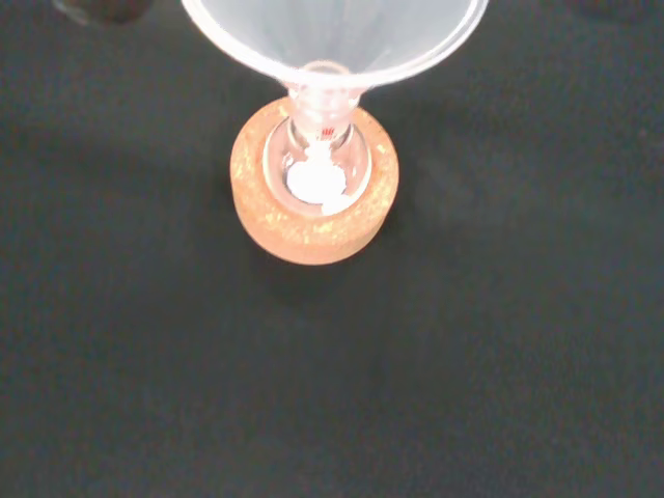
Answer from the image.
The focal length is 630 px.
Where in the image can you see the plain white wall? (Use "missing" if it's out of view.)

missing

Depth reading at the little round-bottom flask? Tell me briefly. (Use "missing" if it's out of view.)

It's roughly 28.0 centimetres from the lens.

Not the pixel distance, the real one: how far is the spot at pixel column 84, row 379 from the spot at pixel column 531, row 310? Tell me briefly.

It's about 21.2 centimetres.

